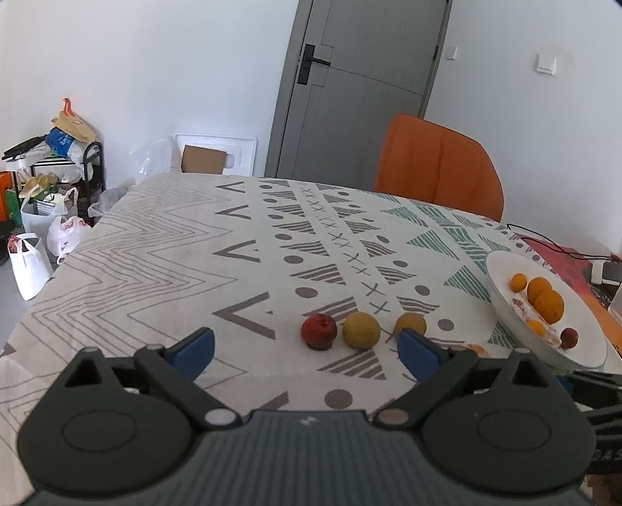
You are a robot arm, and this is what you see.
closest between the surface at <411, 148> and the red round fruit at <319, 330>: red round fruit at <319, 330>
extra depth of the surface at <270, 150> over the patterned-cloth table at <151, 273> (cm): 136
the surface at <492, 246> depth (from camera) (cm): 44
the surface at <381, 239> depth value (cm): 36
the surface at <119, 261> depth value (cm): 22
which farther the surface at <305, 369> or the surface at <193, 243>: surface at <193, 243>
distance from the red round fruit at <319, 330> to the patterned-cloth table at <151, 273> (cm): 15
